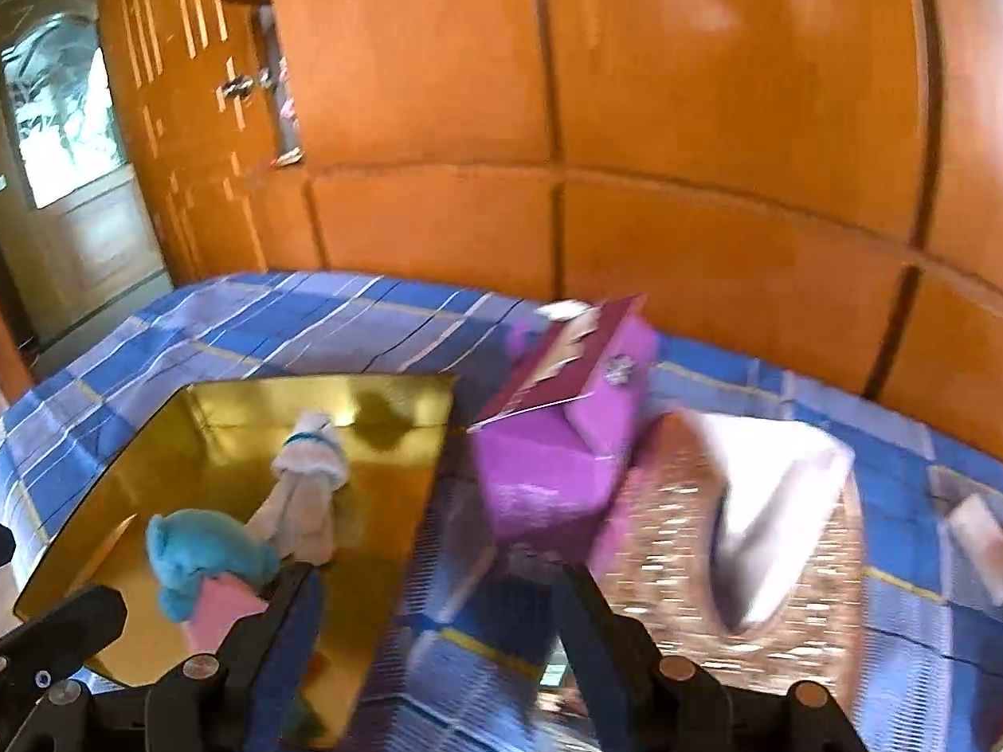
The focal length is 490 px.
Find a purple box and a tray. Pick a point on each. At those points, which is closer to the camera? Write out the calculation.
Purple box: at (552, 458), depth ≈ 19.6 cm
Tray: at (385, 522), depth ≈ 32.9 cm
Depths: 19.6 < 32.9
Closer to the camera: purple box
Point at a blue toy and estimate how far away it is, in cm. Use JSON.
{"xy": [201, 554], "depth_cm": 25.1}
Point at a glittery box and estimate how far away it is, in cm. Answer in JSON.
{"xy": [743, 546], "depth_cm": 15.2}
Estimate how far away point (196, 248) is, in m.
1.585
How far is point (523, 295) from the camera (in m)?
0.573
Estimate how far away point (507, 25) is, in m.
0.358
